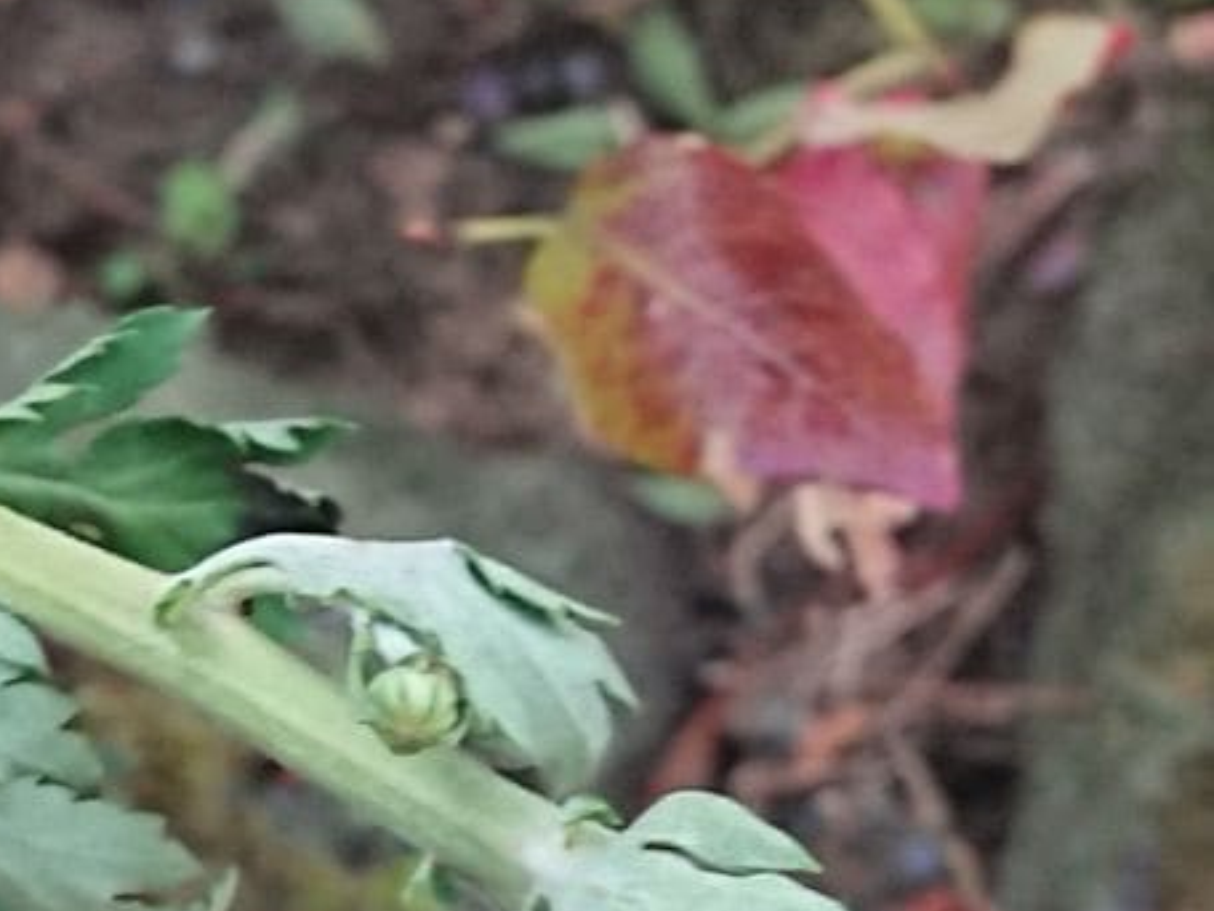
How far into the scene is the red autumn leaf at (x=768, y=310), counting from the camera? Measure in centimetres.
34.5 centimetres

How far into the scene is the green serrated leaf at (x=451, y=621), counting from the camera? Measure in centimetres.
23.8 centimetres

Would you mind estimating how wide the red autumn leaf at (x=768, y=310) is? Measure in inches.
1.2 inches

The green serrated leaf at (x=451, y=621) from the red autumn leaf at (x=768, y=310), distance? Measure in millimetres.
114 millimetres

